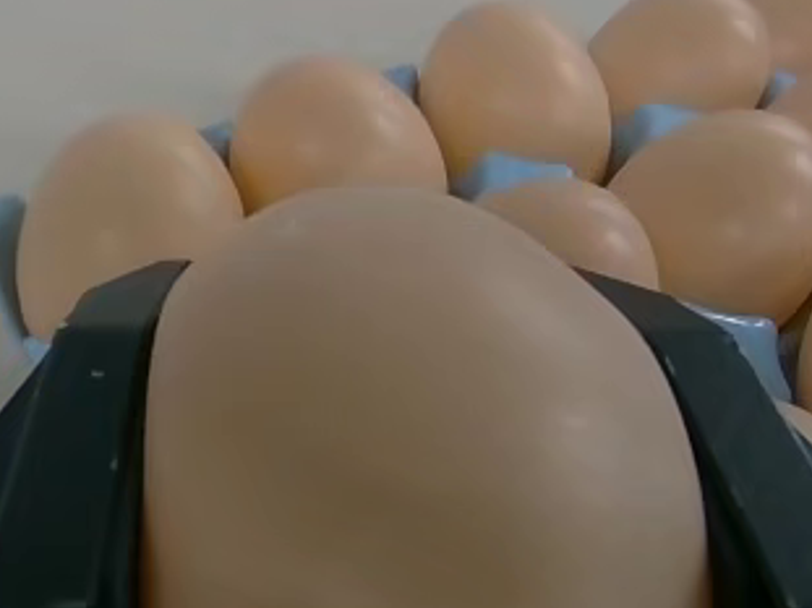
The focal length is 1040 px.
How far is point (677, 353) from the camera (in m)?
0.074
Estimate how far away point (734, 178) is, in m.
0.181
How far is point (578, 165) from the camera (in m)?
0.206
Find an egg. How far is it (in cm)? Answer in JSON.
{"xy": [432, 593], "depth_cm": 5.9}
